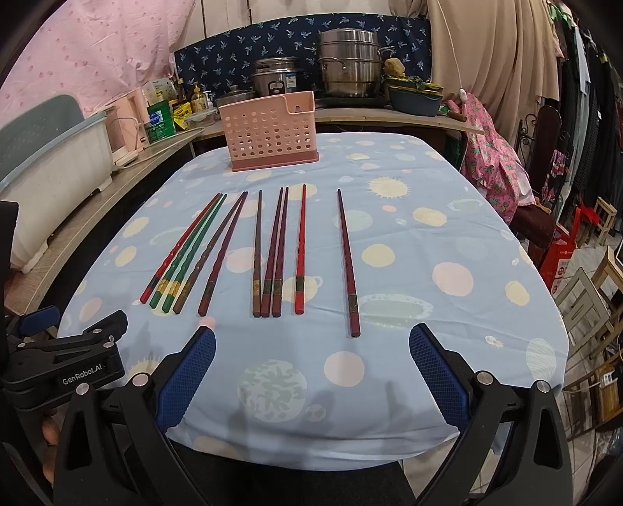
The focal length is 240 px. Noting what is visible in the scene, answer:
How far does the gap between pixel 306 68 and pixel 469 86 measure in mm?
888

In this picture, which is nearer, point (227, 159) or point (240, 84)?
point (227, 159)

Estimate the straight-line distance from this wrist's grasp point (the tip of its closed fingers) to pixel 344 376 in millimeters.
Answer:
60

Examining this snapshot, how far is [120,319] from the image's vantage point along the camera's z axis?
0.451 ft

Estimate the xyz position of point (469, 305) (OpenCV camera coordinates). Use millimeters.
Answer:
(145, 41, 188)

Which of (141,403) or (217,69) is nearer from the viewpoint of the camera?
(141,403)

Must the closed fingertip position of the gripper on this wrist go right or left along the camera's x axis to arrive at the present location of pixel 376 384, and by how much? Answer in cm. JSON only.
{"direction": "right", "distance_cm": 4.5}

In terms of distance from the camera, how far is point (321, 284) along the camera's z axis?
227 millimetres

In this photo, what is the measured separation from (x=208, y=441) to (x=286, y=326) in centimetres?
11.7

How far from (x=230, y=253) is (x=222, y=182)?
0.230 metres

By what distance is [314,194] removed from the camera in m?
0.354

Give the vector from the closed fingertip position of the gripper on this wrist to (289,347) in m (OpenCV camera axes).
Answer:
(-0.020, 0.031, 0.053)

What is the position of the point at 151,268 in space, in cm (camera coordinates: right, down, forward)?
(-21.5, 0.9, 26.9)

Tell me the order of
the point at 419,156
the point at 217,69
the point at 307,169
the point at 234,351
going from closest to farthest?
the point at 234,351 < the point at 307,169 < the point at 419,156 < the point at 217,69

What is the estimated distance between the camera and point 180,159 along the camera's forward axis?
2.201 ft

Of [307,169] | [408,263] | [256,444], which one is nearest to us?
[256,444]

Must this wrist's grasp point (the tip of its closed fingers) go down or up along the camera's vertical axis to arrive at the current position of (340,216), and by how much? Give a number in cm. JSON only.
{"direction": "up", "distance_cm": 9.4}

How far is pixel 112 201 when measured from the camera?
1.122ft

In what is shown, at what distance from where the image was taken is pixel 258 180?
1.331 feet

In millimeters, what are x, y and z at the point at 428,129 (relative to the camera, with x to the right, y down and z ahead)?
(460, -524, 775)

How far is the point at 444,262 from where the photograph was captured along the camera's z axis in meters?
0.230

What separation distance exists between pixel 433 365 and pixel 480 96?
1489mm

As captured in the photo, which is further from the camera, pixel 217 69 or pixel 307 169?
pixel 217 69

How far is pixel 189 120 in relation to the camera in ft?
2.588

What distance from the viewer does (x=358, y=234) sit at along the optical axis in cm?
27.6

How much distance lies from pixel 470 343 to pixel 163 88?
1.539 meters

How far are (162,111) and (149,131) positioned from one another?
3.64 inches
